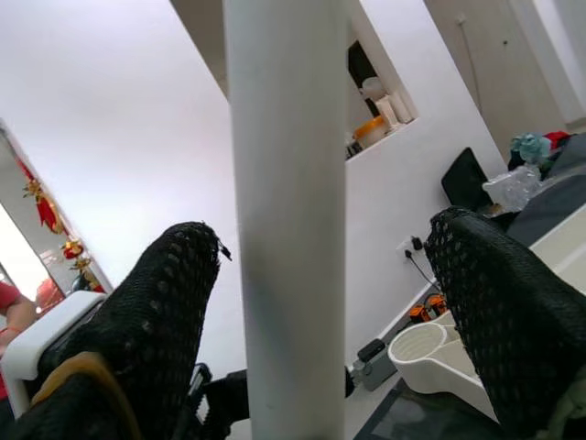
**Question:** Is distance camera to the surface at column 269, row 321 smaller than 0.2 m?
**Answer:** Yep.

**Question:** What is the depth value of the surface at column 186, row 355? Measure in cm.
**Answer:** 7.4

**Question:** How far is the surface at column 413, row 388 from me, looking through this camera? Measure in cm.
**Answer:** 32.7

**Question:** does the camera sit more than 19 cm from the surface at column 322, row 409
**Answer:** Nope.

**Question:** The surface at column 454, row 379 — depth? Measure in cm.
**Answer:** 28.4

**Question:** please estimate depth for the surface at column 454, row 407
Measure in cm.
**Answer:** 29.5

